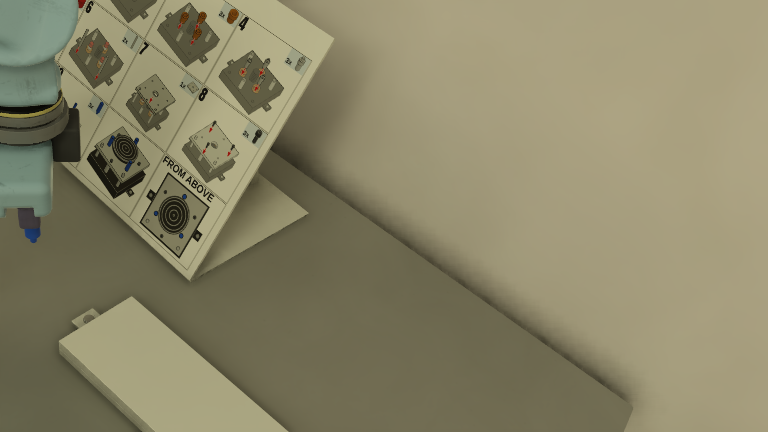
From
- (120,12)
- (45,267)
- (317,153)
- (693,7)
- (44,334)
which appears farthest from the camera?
(317,153)

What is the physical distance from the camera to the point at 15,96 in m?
0.468

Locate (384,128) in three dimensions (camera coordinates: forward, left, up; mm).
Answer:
(805, -1, 111)

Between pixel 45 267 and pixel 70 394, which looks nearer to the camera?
pixel 70 394

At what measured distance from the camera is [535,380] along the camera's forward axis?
734 millimetres

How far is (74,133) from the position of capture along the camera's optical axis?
522 mm

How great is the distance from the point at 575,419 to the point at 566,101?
0.349 metres

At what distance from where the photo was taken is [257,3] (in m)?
0.666

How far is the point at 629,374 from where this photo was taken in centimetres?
75.8

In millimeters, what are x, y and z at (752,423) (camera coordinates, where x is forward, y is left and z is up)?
(696, -403, -227)

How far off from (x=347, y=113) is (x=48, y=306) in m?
0.412

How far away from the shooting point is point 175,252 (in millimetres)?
698

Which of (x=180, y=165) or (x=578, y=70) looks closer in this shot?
(x=578, y=70)

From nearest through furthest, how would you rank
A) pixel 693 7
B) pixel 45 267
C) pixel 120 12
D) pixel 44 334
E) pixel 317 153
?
pixel 693 7 < pixel 44 334 < pixel 45 267 < pixel 120 12 < pixel 317 153

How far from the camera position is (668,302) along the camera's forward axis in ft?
2.265

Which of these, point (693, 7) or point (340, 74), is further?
point (340, 74)

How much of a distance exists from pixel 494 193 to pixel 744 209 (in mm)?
260

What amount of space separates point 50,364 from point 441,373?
0.389 m

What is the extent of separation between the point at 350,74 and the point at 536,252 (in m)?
0.317

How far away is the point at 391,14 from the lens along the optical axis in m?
0.729

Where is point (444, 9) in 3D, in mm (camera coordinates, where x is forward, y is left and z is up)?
(690, -65, 224)

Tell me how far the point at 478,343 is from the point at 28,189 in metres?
0.497

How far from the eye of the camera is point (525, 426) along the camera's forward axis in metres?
0.683
